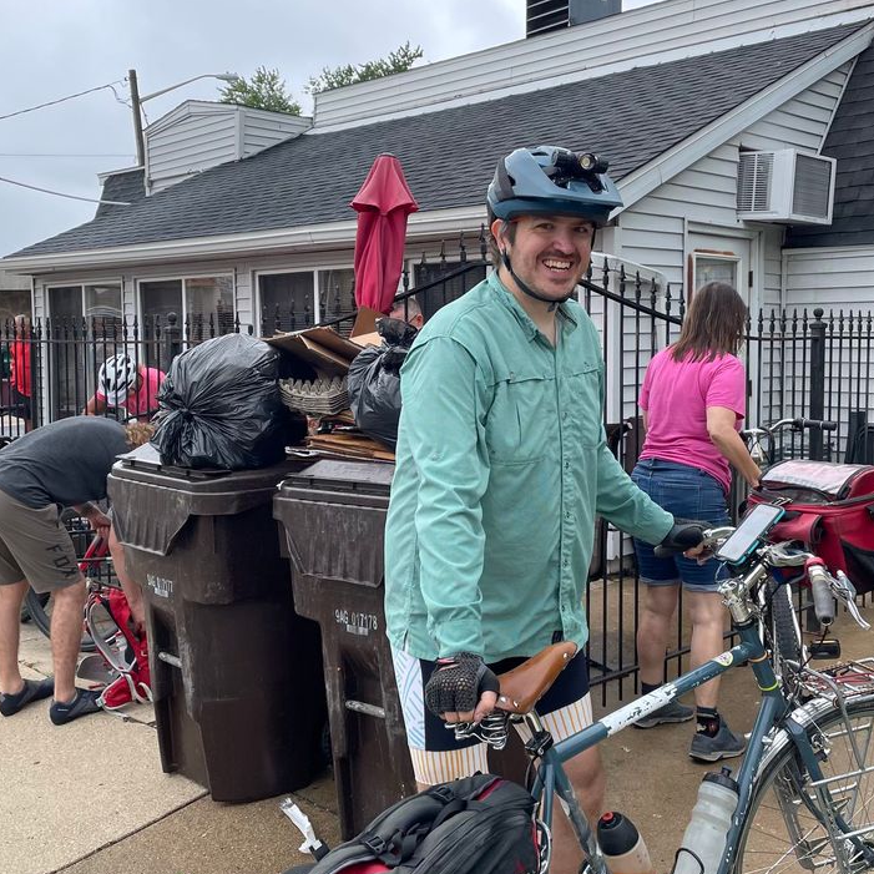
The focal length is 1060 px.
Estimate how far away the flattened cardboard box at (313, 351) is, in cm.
385.5
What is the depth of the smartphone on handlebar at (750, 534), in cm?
247.7
